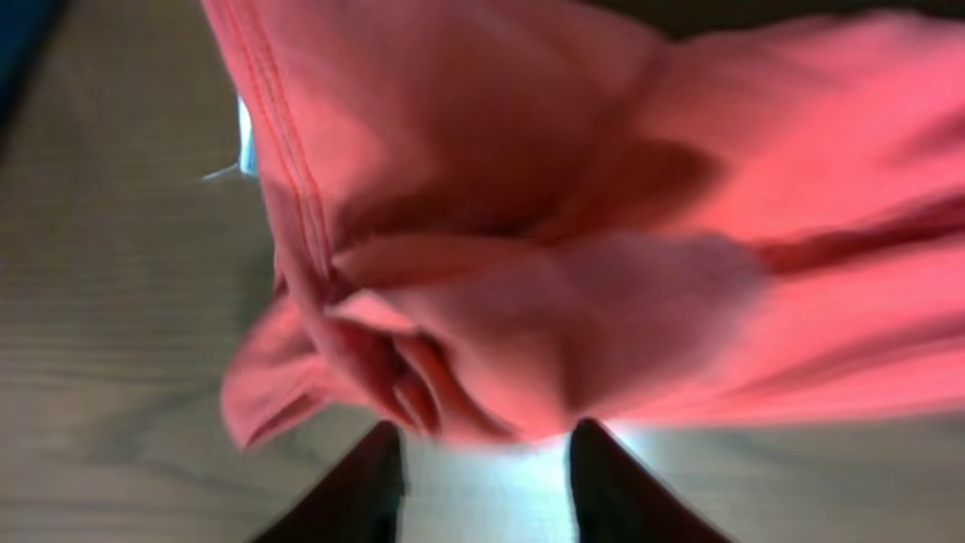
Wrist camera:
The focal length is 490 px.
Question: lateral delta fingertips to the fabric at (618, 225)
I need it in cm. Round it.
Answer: 5 centimetres right.

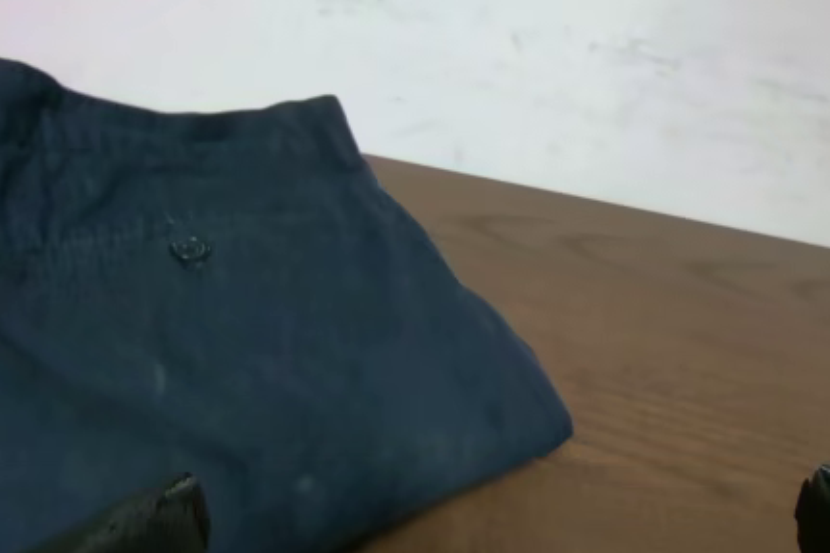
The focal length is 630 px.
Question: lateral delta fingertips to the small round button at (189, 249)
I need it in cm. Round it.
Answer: 13 centimetres left.

